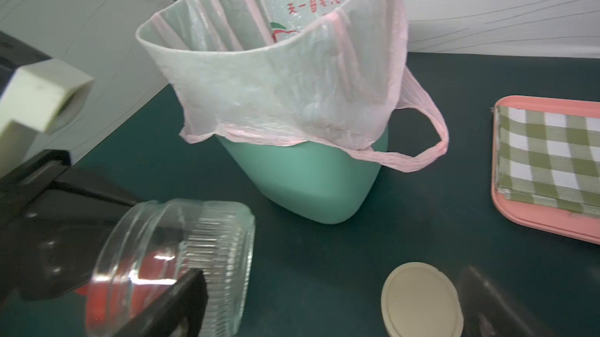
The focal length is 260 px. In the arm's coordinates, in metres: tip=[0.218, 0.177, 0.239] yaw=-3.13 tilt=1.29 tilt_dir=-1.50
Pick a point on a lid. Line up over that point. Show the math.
Lid: at (422, 310)
Where the gripper would land: below the image
Error right in the image ≈ 0.052 m
Error up in the image ≈ 0.045 m
Image right, in the arm's axes = (cos(yaw), sin(yaw)) = (cos(-3.13), sin(-3.13)) = (-1.000, -0.012)
Image up, in the arm's axes = (-sin(yaw), cos(yaw)) = (0.012, -1.000)
Move = error right · image right + error up · image up = 0.052 · (-1.000, -0.012) + 0.045 · (0.012, -1.000) = (-0.051, -0.046) m
Goal = tip + move = (0.218, 0.177) + (-0.051, -0.046) = (0.167, 0.131) m
Distance to move = √((-0.051)² + (-0.046)²) = 0.069 m
Lined up to begin with (within 0.02 m)? 0.069 ≥ 0.02, so no
